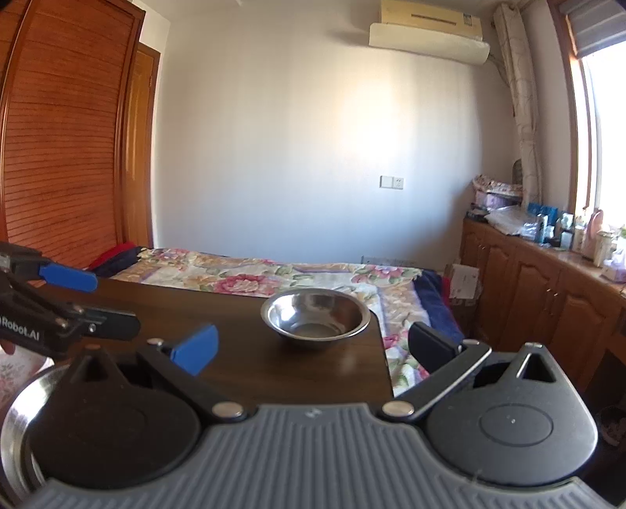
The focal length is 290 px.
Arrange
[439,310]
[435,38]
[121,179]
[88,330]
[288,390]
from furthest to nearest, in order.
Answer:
[435,38], [121,179], [439,310], [288,390], [88,330]

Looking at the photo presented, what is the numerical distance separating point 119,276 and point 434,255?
203.0cm

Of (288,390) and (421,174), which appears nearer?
(288,390)

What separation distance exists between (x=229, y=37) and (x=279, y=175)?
50.69 inches

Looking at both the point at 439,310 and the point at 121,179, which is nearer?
the point at 439,310

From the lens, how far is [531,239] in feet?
3.951

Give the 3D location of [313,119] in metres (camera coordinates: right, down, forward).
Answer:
(-0.012, -0.979, 1.913)

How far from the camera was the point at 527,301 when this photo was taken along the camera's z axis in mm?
1094

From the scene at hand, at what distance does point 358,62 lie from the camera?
1757 mm

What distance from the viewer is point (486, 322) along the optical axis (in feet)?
4.893

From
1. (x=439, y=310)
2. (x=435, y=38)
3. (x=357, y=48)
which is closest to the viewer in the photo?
(x=439, y=310)

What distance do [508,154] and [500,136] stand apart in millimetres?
154

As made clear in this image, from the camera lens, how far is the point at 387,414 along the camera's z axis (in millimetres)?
51

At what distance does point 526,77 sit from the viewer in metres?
1.248

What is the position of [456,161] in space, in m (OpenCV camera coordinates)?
(1.035, -0.691, 1.867)

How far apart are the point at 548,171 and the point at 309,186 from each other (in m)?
1.679

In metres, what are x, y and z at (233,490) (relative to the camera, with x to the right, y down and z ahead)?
(-0.012, 0.036, 0.032)

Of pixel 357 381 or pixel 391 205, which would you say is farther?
pixel 391 205

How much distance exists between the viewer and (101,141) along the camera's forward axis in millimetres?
987

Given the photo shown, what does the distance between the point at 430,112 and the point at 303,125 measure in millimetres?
936

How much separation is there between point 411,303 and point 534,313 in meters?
0.636

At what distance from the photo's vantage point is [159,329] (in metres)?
0.342

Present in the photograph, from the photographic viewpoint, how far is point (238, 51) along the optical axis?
1.804 meters
